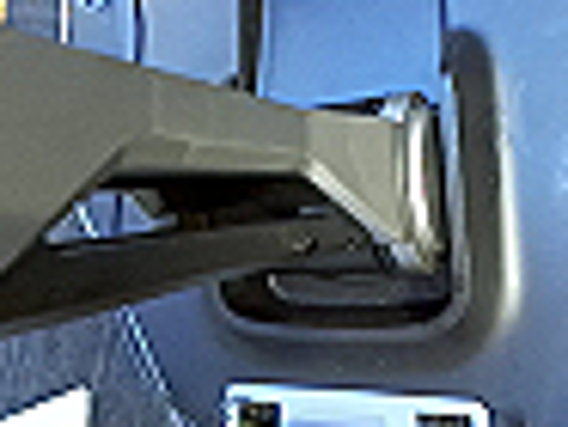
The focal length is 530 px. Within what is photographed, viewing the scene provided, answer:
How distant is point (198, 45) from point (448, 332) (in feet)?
1.137

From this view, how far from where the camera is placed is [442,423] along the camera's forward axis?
0.376m

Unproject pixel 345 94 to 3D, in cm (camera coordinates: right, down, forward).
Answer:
(5.3, -10.1, 44.8)

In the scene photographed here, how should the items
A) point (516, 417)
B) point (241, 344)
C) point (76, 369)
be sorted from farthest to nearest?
point (76, 369) > point (241, 344) > point (516, 417)

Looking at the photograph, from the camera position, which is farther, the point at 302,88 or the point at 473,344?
the point at 302,88

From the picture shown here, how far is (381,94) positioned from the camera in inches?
16.88

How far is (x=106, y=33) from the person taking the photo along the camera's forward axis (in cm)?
57.2

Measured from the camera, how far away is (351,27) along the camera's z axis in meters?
0.451

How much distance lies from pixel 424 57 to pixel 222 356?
304 mm

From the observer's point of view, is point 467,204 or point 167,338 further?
point 167,338

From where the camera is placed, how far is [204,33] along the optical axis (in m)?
0.514

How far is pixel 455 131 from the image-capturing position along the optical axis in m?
0.374

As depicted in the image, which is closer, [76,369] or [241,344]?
[241,344]

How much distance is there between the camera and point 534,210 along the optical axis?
1.156 feet

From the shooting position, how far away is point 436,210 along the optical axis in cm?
36.4

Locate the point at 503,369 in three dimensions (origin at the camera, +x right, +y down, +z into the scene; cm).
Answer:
(15.4, 10.9, 35.7)

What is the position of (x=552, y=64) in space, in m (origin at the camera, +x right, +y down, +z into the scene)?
(0.189, -0.106, 0.355)

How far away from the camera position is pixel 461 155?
0.375 m

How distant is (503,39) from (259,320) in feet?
0.942

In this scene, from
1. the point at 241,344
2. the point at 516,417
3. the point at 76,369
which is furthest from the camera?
the point at 76,369

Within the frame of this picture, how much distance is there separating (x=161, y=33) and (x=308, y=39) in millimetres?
158

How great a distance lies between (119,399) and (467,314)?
2.464ft

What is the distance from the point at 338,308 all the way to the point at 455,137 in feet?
0.533
